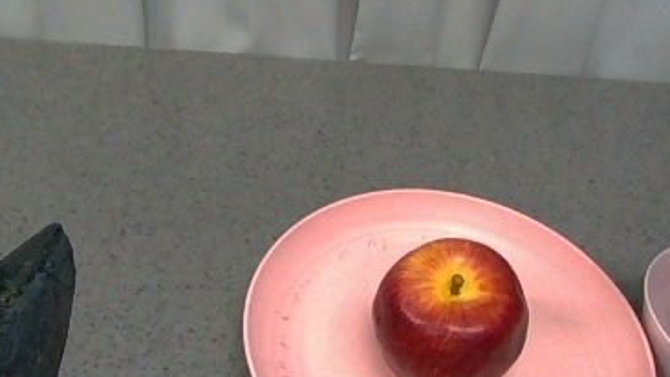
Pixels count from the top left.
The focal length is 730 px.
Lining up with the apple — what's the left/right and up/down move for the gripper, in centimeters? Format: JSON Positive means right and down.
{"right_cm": 6.3, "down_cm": 19.8}
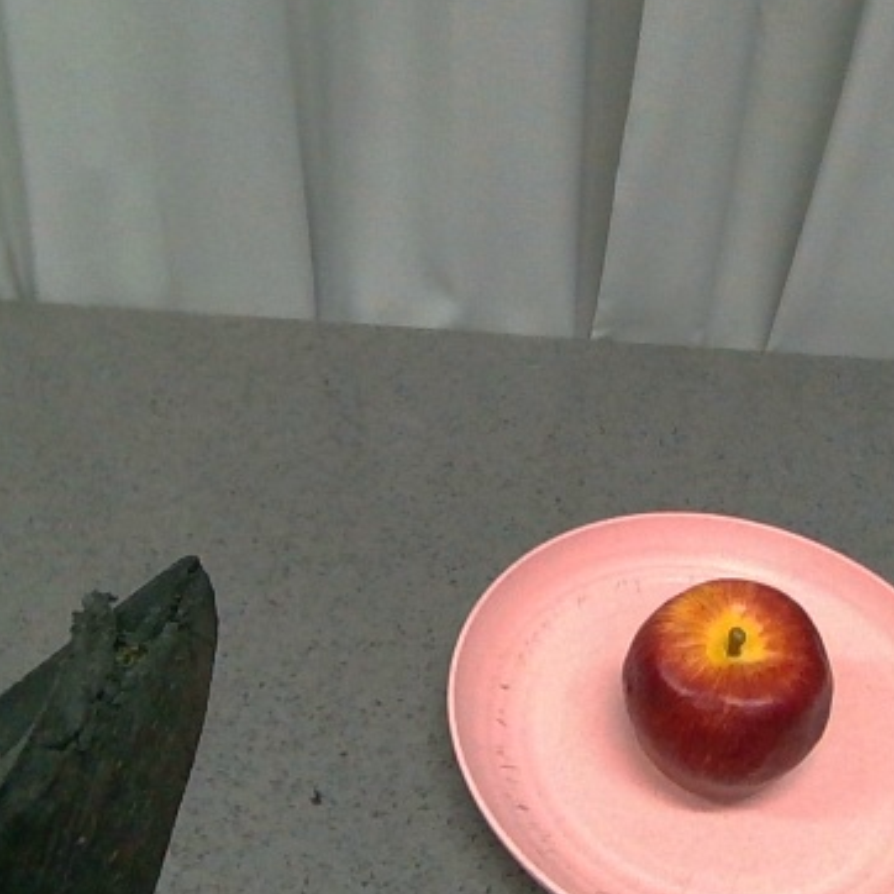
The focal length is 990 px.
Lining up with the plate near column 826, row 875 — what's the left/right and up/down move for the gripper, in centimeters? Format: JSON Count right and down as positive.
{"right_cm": 10.5, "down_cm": 27.2}
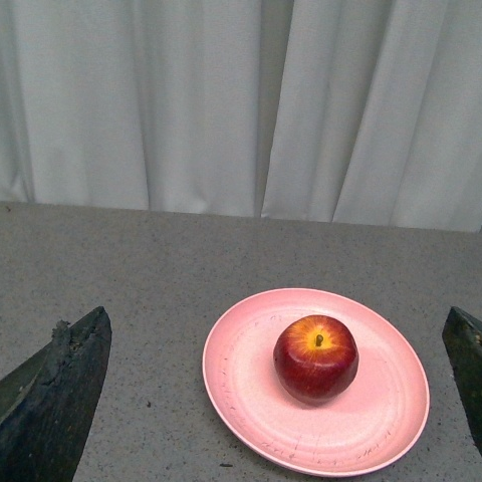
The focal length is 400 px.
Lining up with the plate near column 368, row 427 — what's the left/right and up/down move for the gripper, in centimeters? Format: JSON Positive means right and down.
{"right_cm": 11.5, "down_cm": 27.1}
